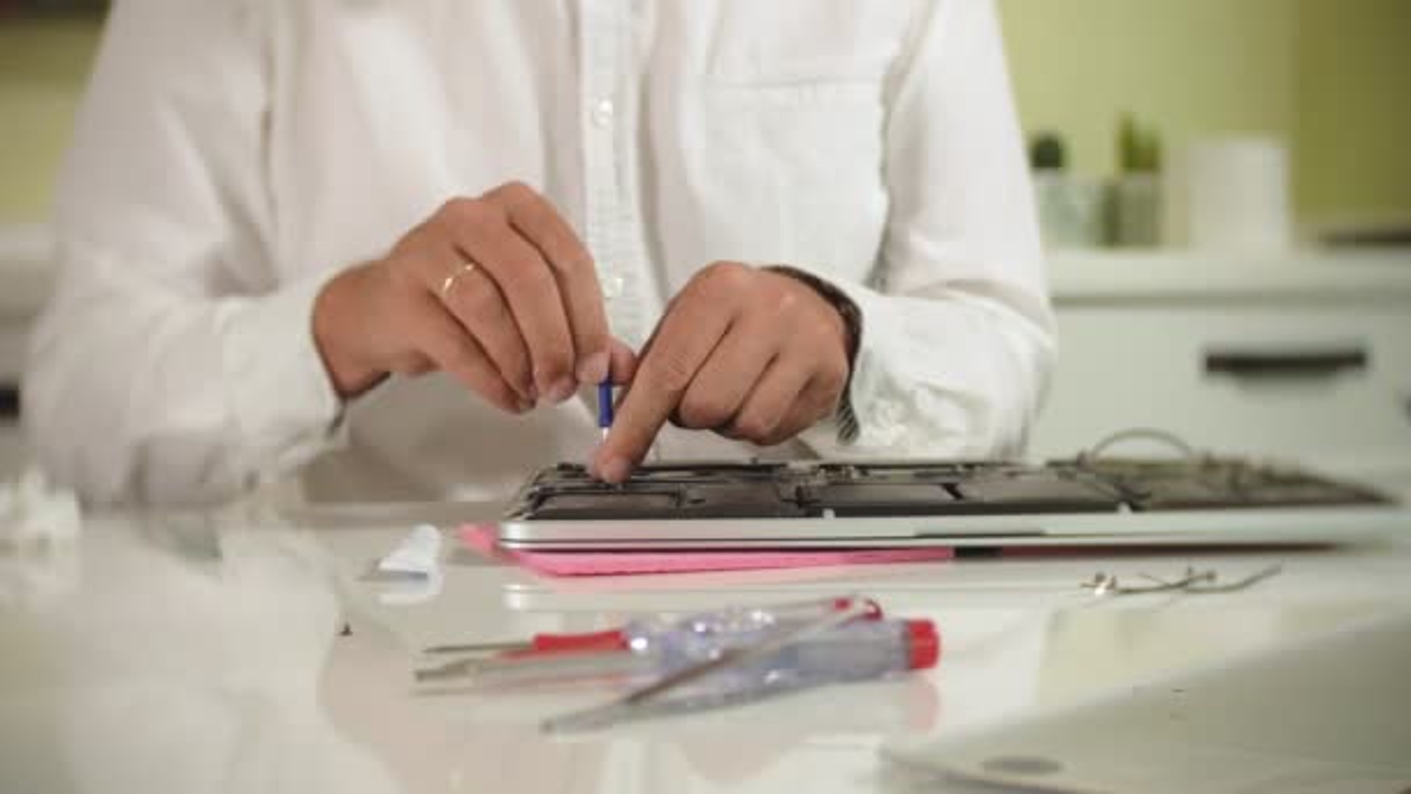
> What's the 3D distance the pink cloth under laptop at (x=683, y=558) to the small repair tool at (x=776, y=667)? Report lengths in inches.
6.6 inches
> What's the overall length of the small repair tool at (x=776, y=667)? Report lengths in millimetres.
132 millimetres or so.
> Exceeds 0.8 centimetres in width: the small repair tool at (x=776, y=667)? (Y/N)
Y
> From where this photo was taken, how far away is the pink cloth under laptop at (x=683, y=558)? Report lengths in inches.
Somewhere near 37.4 inches.
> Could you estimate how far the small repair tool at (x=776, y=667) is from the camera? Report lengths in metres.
Looks like 0.789 metres.
